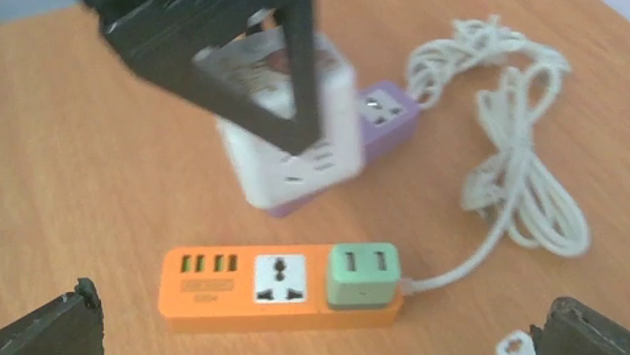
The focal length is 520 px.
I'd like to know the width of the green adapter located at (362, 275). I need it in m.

0.043 m or so.

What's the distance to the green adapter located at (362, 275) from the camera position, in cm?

Approximately 29.8 cm.

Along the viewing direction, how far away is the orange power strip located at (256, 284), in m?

The orange power strip located at (256, 284) sits about 0.338 m away.

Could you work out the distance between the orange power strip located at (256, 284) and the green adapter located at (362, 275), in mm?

About 79 mm.

